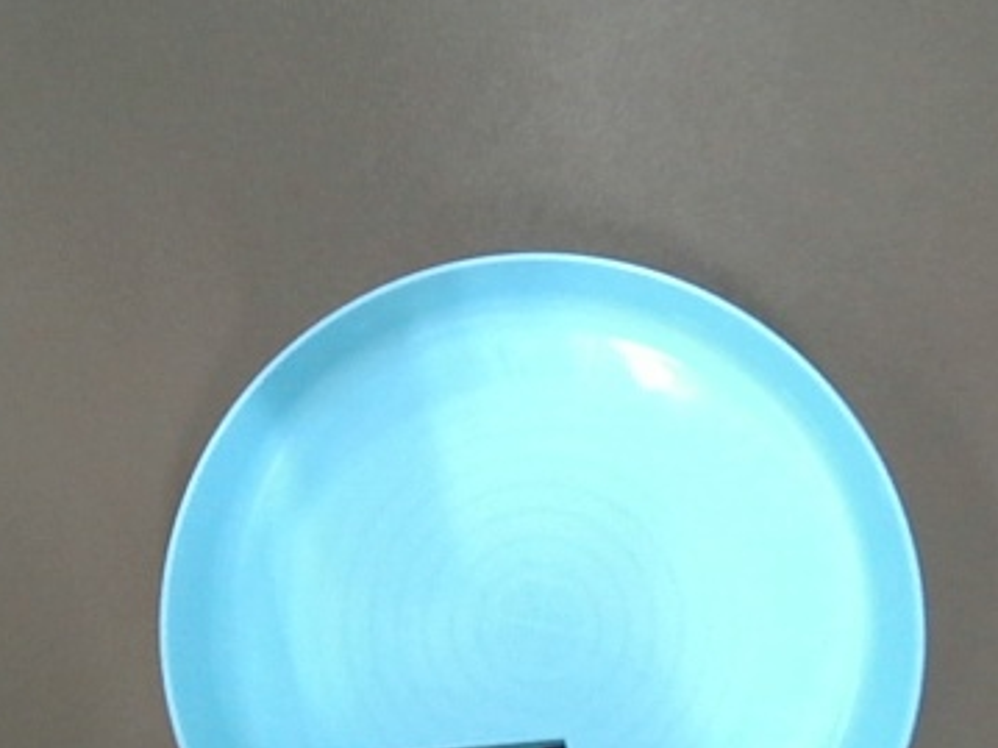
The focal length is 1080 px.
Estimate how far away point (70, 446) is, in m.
0.283
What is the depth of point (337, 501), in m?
0.278
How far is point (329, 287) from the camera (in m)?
0.279
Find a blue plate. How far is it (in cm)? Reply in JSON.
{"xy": [535, 496], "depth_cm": 27.6}
